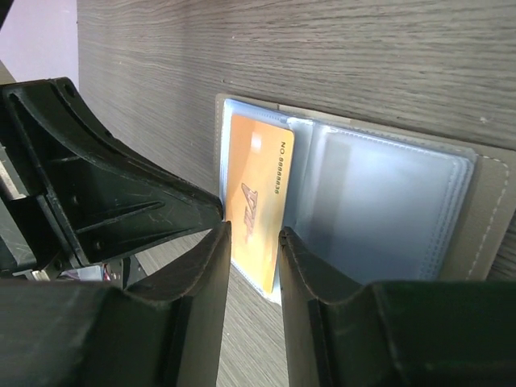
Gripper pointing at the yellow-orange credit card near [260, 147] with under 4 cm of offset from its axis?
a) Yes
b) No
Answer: a
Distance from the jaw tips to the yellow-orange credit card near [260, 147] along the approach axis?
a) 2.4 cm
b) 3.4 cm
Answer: b
